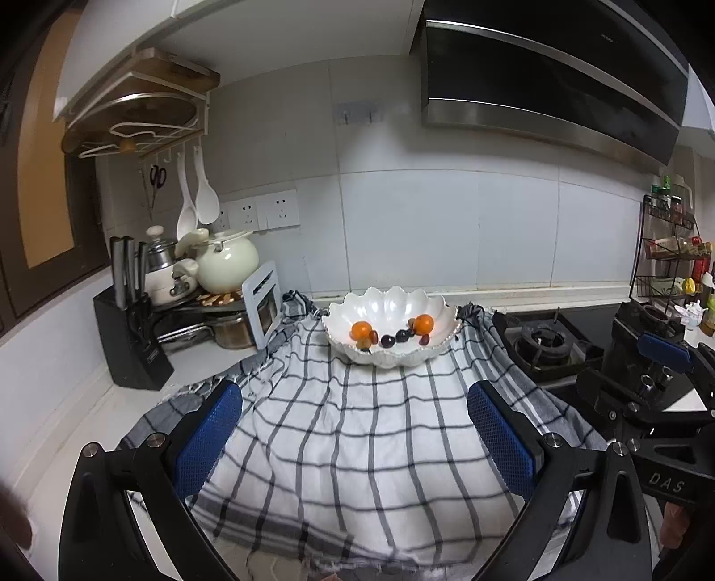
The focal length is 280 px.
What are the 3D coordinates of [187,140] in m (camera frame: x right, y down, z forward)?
(-0.387, -0.381, 0.469)

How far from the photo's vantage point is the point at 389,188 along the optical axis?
602mm

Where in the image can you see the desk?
(71,463)

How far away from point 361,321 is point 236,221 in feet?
1.356

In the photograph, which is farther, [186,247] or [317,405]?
[186,247]

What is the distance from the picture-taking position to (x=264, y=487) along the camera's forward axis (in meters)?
0.288

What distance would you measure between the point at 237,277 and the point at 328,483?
450 millimetres

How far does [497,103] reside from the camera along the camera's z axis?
38.6cm

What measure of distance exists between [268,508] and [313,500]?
0.058m

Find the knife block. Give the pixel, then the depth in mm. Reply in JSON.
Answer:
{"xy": [130, 340], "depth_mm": 404}

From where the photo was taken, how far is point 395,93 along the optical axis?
49.5 cm

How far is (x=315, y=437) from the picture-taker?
370mm

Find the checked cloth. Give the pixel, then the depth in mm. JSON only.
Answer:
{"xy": [358, 429], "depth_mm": 379}

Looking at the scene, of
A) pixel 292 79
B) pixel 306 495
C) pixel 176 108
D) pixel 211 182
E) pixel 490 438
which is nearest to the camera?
pixel 490 438

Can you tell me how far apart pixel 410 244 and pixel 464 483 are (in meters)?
0.535

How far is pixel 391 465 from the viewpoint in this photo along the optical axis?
317 millimetres

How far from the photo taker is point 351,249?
0.673 metres

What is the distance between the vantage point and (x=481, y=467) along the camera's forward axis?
288mm

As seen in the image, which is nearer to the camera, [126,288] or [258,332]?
[126,288]

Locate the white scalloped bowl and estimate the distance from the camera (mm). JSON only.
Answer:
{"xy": [389, 309], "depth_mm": 671}

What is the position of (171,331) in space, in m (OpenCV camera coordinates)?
(-0.460, 0.070, 0.581)
